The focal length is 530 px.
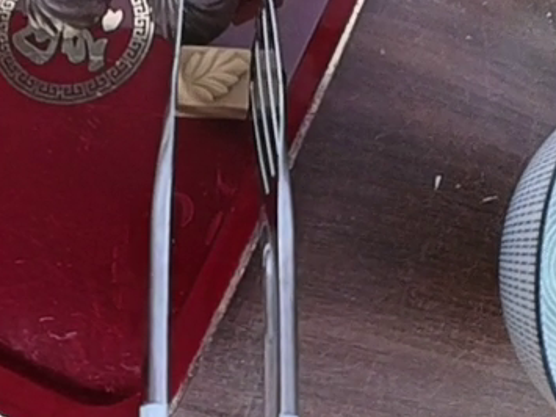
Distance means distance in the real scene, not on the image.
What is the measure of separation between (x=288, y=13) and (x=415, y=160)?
0.067 metres

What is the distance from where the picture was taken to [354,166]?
178 millimetres

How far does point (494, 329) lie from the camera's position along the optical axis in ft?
0.619

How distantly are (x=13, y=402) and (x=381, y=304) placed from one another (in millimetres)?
124

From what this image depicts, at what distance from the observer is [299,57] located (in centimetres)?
17.4

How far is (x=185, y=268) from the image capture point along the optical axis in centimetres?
16.4

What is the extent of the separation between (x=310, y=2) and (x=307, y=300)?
0.102 meters

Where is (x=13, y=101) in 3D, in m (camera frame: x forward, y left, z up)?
(0.153, 0.084, 0.035)

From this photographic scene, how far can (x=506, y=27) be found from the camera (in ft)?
0.641

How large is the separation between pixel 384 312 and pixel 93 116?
0.383ft

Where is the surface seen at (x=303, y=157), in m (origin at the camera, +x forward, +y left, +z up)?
(0.174, -0.008, 0.017)

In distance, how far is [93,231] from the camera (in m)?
0.158

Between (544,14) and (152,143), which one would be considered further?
(544,14)

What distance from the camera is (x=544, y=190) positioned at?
0.426 feet

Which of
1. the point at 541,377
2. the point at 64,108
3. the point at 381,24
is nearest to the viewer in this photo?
the point at 541,377

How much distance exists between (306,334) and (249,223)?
4.5 centimetres

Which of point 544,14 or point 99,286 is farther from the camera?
point 544,14

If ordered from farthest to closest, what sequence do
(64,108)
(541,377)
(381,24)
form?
(381,24) → (64,108) → (541,377)

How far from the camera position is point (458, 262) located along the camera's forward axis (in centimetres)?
18.6

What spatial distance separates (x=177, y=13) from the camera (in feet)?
0.469

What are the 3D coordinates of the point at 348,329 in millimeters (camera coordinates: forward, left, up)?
(176, -24, -41)

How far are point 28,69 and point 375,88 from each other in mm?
117

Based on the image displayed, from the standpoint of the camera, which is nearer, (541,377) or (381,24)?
(541,377)
